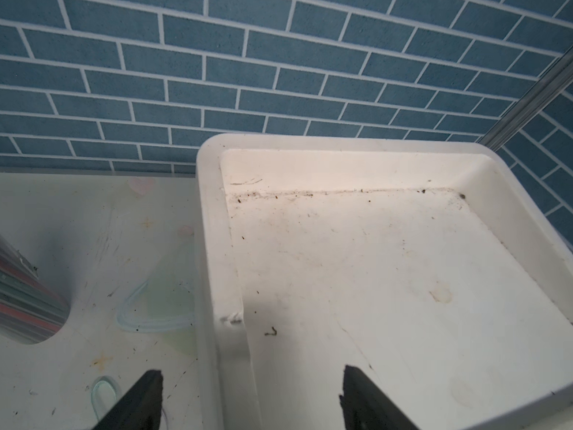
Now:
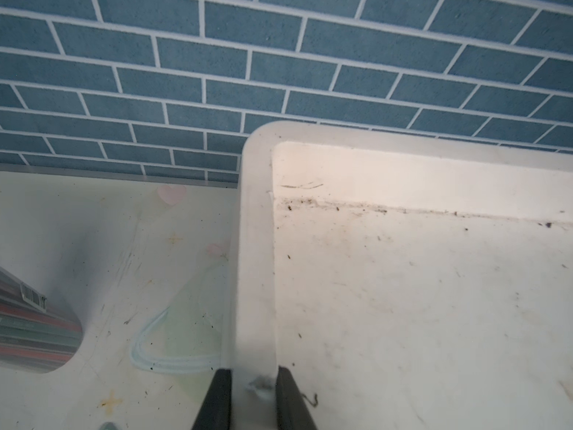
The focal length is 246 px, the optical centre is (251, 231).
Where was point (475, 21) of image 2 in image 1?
[373, 35]
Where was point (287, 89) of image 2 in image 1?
[238, 88]
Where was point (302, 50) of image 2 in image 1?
[247, 55]
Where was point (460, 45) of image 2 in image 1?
[367, 53]
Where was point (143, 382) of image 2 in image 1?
[130, 342]
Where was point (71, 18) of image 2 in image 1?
[40, 26]
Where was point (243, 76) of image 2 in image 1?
[199, 77]
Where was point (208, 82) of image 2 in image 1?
[169, 82]
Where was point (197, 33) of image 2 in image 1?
[157, 41]
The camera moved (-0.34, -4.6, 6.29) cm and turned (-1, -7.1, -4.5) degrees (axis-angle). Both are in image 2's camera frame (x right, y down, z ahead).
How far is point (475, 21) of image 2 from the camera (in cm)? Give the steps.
Match in image 1: (373, 35)
Lens distortion: small, but non-square pixels can throw off triangulation
Estimated depth ≈ 29.1 cm
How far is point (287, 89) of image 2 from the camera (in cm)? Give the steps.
Match in image 1: (238, 88)
Lens distortion: small, but non-square pixels can throw off triangulation
Estimated depth ≈ 35.3 cm
